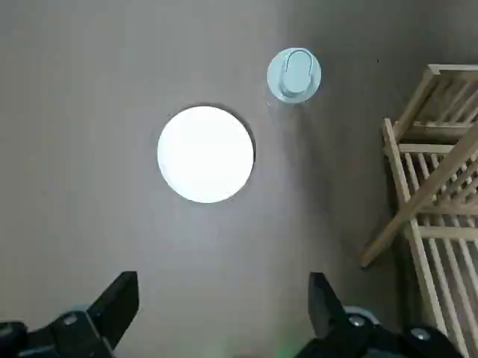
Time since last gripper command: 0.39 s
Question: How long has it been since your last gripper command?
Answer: It has been 0.39 s since my last gripper command.

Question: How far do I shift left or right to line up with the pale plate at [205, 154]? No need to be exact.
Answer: 7 centimetres left

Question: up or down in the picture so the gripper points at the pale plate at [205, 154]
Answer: up

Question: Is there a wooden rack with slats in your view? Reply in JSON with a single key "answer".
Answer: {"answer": "yes"}

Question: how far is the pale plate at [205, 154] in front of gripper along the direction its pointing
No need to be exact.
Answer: about 42 centimetres

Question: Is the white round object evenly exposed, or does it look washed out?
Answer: It looks washed out, with almost no surface detail visible.

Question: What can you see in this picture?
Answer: A white round plate-like disc, a pale blue bottle or container with a cap, and a slatted wooden rack sit on a plain grey surface, with two black gripper fingers at the bottom edge.

